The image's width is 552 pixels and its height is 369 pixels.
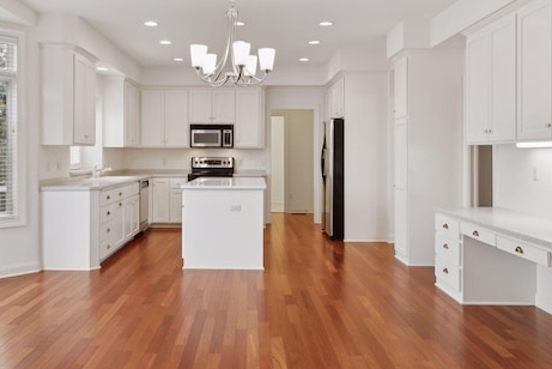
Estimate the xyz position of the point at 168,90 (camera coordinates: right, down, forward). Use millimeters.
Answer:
(-1879, -1638, 7993)

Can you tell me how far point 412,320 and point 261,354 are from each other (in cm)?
131

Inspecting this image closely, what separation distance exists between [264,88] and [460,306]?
205 inches

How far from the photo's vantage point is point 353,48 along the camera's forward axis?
647cm

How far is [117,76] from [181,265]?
3305 millimetres

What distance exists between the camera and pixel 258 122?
805 cm

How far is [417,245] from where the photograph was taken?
5.46 m

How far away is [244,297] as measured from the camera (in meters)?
4.11

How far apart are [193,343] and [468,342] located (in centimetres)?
182

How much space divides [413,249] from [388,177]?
5.20 ft

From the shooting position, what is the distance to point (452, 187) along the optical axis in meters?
5.46

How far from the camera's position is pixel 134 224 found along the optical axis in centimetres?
682

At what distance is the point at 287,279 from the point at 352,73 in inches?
130

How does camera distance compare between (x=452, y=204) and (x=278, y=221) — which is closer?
(x=452, y=204)

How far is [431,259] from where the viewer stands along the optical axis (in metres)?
5.47

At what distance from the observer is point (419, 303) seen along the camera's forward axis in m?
4.08

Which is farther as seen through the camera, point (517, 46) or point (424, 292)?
point (424, 292)

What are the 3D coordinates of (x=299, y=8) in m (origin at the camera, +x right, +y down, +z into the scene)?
(0.24, -1.81, 4.78)

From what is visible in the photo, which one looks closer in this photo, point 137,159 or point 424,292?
point 424,292

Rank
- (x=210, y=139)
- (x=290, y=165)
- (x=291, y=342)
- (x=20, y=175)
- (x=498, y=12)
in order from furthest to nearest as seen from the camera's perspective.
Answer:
(x=290, y=165)
(x=210, y=139)
(x=20, y=175)
(x=498, y=12)
(x=291, y=342)

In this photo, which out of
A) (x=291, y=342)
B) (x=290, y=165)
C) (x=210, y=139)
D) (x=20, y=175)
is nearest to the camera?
(x=291, y=342)

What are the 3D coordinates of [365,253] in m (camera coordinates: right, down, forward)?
(1.12, 0.86, 6.08)

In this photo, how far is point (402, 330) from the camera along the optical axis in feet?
11.4
